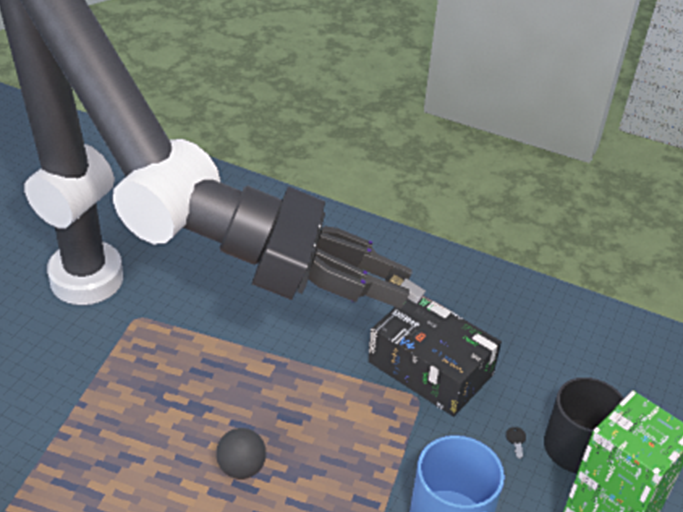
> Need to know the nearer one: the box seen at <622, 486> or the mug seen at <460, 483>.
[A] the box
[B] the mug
[A]
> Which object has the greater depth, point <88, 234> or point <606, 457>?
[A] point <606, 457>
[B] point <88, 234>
[B]
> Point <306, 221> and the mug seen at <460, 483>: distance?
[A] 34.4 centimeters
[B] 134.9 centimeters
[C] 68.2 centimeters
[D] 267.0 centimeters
[A]
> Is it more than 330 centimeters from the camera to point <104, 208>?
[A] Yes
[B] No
[B]
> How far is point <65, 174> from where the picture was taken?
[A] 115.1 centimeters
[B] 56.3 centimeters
[A]
